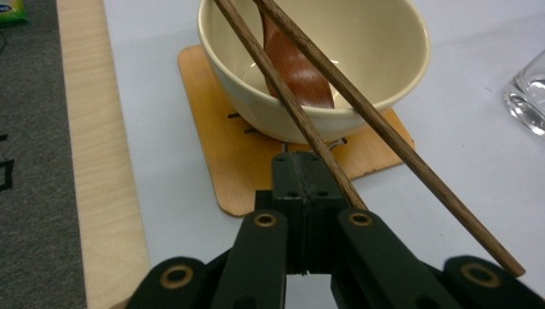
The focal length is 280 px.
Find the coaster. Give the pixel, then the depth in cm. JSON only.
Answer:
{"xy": [212, 97], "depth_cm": 19.9}

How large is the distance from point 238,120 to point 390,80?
0.099 metres

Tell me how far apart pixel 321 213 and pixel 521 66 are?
28.5cm

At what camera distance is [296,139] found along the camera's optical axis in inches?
5.96

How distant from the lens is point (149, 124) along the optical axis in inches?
7.39

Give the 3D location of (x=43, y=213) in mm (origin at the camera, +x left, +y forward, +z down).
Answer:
(642, 775, 163)

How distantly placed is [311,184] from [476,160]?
174 millimetres

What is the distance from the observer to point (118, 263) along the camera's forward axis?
0.165 m

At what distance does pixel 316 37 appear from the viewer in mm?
201

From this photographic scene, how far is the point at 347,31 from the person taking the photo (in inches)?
7.56

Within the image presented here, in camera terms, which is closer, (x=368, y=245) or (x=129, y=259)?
(x=368, y=245)

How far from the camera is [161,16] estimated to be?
0.777ft

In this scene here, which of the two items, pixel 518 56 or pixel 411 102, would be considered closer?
pixel 411 102

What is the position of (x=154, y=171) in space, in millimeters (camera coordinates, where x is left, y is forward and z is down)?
(72, 173, 10)

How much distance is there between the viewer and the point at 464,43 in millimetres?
255

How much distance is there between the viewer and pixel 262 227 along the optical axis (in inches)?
2.70

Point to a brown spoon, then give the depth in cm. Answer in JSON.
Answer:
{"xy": [296, 68], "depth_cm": 16.7}

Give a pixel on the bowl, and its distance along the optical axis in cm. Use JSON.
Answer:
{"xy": [378, 39], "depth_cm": 17.8}

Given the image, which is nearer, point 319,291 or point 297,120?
point 297,120

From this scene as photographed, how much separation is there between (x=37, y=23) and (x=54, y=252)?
3.110 feet
